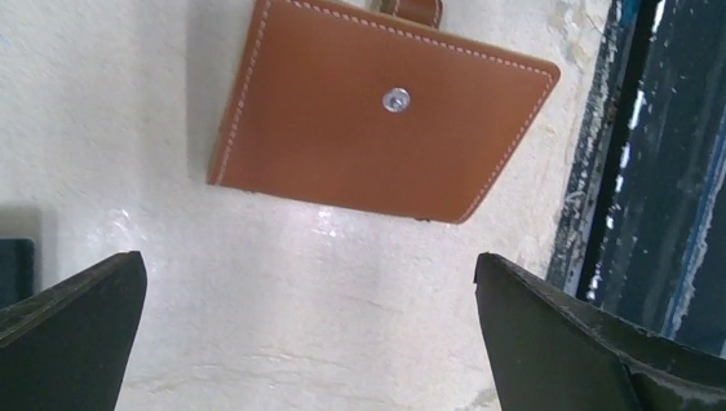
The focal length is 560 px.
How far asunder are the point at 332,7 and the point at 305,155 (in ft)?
0.17

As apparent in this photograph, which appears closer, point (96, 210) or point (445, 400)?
point (96, 210)

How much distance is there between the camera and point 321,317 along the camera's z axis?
243 millimetres

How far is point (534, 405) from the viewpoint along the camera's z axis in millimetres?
109

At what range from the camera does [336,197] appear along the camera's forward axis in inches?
8.04

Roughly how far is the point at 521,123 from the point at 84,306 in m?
0.15

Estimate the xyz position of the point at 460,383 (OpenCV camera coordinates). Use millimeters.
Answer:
(49, 89, 288)

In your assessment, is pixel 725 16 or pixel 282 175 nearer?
pixel 282 175

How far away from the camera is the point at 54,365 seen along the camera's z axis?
9.8 cm

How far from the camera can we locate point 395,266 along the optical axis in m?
0.25

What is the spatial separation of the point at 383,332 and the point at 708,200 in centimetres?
19.0

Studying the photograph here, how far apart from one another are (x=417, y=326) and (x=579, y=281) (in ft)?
0.31

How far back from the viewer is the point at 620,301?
0.31 meters

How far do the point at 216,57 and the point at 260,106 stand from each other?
1.30 inches

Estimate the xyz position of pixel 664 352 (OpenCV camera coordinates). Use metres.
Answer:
(0.044, 0.021, 0.085)

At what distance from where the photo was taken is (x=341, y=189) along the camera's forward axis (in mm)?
202

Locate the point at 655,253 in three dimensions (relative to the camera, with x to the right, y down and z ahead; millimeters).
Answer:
(155, 25, 303)

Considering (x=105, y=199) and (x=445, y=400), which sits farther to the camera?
(x=445, y=400)

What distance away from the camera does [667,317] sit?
0.32 m

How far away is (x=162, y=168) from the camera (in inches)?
7.73

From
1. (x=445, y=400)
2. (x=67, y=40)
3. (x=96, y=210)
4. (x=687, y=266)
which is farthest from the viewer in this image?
(x=687, y=266)

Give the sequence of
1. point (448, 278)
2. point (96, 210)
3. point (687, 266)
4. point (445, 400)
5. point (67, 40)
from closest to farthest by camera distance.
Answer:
point (67, 40), point (96, 210), point (448, 278), point (445, 400), point (687, 266)
